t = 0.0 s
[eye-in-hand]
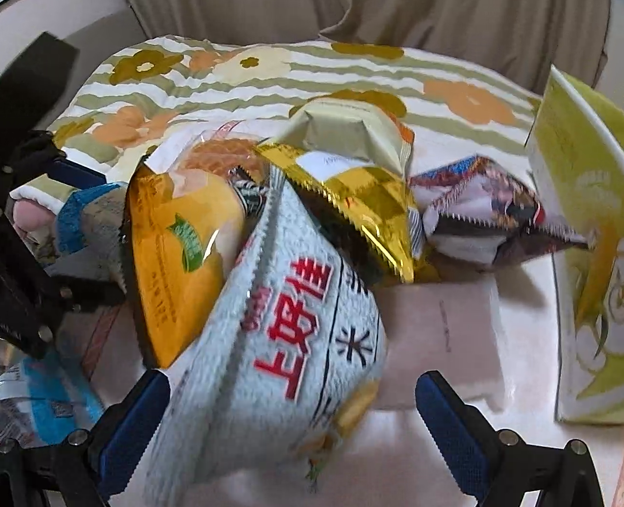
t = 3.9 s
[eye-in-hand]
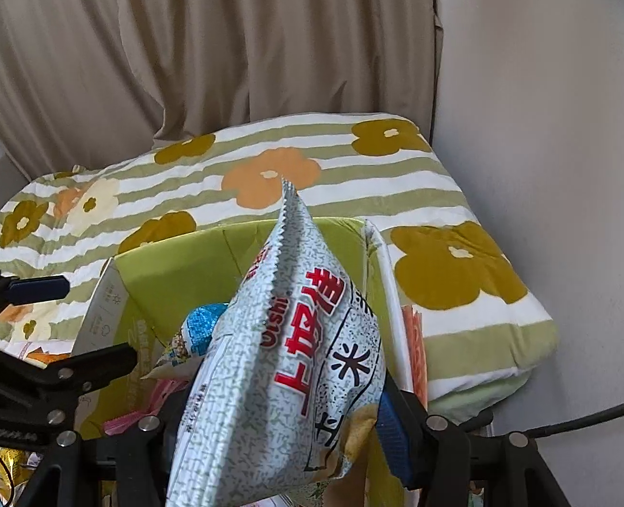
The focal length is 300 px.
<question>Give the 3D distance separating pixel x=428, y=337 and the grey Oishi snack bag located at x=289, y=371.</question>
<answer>37.1 centimeters.</answer>
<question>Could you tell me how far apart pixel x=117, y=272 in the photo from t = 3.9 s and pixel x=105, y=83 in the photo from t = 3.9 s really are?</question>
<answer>125.5 centimeters.</answer>
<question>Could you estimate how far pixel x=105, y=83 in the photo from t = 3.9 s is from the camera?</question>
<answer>89.8 centimeters.</answer>
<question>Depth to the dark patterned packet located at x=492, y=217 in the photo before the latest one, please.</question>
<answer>12.4 centimeters.</answer>
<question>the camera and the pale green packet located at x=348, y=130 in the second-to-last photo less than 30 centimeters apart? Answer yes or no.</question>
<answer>Yes.</answer>
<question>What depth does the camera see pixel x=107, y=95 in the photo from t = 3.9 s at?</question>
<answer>94.9 centimeters.</answer>
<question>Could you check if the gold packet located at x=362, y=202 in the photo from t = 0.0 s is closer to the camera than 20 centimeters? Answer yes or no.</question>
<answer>Yes.</answer>
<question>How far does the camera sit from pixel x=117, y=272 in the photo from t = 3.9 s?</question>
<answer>23.0 centimeters.</answer>
